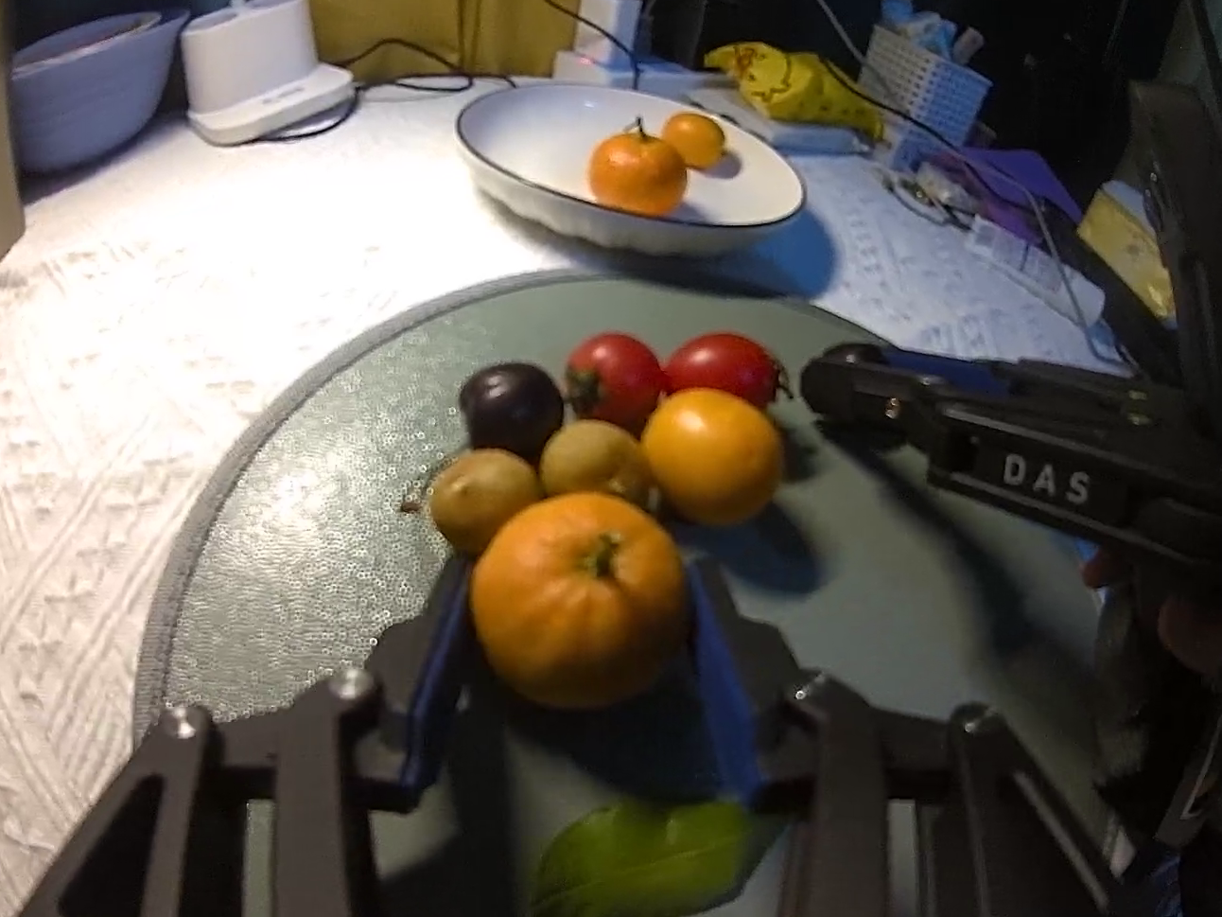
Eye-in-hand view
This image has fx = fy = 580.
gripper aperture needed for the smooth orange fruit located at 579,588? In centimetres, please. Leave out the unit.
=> 3.9
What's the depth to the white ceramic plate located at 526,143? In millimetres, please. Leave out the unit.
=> 283
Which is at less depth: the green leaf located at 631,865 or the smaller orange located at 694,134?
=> green leaf
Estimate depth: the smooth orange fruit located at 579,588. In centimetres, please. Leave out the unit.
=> 9.5
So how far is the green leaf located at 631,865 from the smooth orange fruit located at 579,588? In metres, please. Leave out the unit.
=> 0.059
